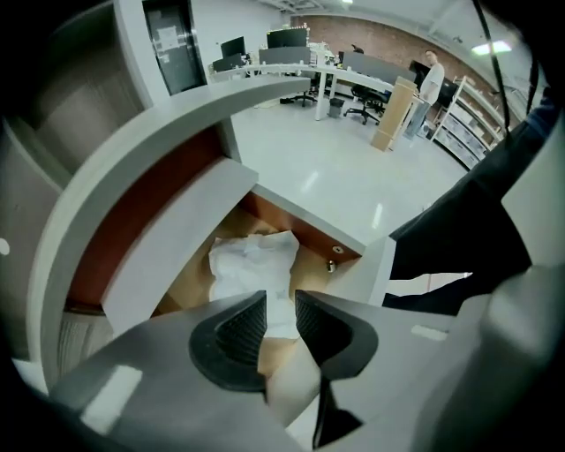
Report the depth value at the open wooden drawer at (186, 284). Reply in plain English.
That's 0.125 m.
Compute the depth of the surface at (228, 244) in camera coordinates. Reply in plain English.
I'd estimate 0.136 m.
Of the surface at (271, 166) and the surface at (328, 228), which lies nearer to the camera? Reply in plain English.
Should be the surface at (328, 228).
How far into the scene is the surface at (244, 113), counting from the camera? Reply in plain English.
Roughly 1.806 m.
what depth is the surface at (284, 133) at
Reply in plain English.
Maybe 1.360 m.
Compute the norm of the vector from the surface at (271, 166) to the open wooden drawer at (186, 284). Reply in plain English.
That's roughly 1.089 m.
